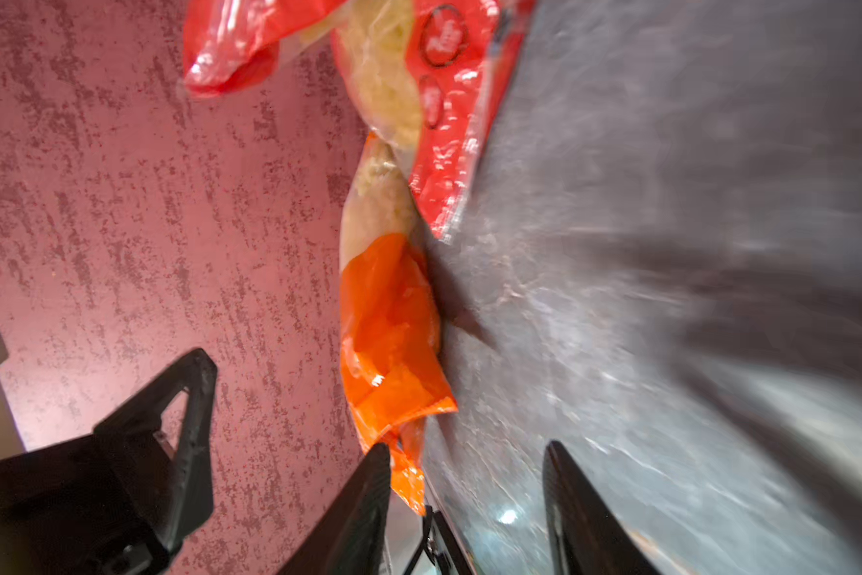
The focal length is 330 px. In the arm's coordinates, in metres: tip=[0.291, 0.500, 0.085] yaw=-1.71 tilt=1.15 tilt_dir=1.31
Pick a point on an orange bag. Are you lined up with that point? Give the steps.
Orange bag: pixel (396, 386)
Where the gripper would land if lowered straight down: (619, 395)
Offset right in the picture ≈ -0.104 m
Offset up in the picture ≈ -0.051 m, after correcting for the viewing angle (in raw pixels, the point is above the landing spot)
Picture right, in the arm's axes = (cos(yaw), sin(yaw)) = (cos(-1.71), sin(-1.71)) = (-0.139, -0.990)
Picture up, in the arm's axes = (-sin(yaw), cos(yaw)) = (0.990, -0.139)
Move = offset right × picture right + offset up × picture up = -0.104 × (-0.139, -0.990) + (-0.051) × (0.990, -0.139) = (-0.036, 0.110) m
New position = tip + move = (0.291, 0.500) + (-0.036, 0.110) = (0.255, 0.610) m
Length of the move = √((-0.036)² + 0.110²) = 0.116 m
Lined up (within 0.02 m)? 0.116 ≥ 0.02, so no
